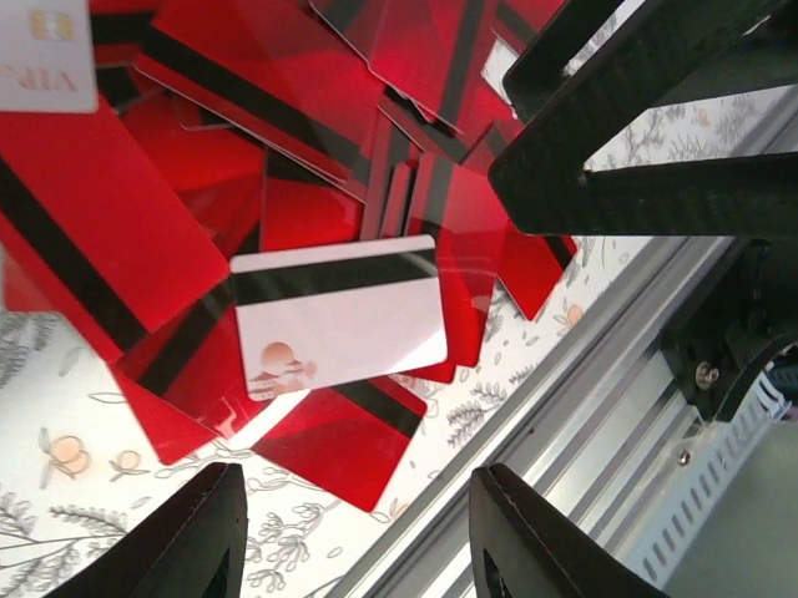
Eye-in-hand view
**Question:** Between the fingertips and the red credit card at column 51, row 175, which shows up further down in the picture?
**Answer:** the fingertips

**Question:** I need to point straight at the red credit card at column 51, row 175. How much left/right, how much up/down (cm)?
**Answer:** left 10.0 cm, up 3.4 cm

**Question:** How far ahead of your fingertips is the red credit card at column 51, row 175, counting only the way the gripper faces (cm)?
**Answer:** 10.2 cm

